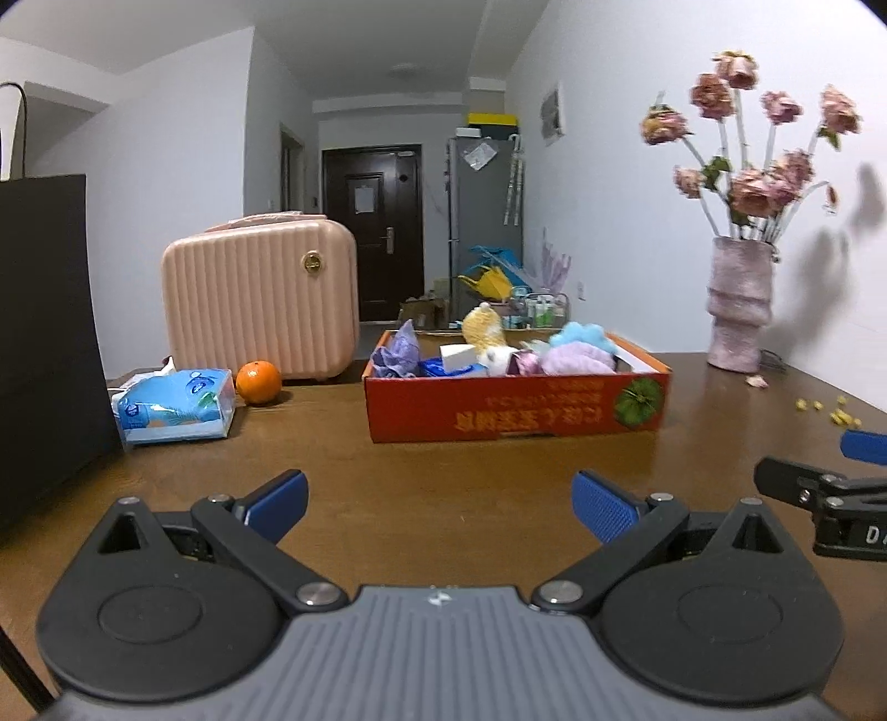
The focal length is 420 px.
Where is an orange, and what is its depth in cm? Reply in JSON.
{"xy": [258, 381], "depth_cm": 51.4}
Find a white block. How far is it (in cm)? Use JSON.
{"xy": [458, 353], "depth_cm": 45.2}
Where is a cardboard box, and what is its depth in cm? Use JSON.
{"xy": [516, 408], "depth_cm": 41.4}
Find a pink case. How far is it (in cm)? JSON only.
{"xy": [261, 300], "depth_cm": 55.4}
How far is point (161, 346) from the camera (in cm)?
267.1
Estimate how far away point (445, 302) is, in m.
4.547
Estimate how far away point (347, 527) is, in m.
0.293
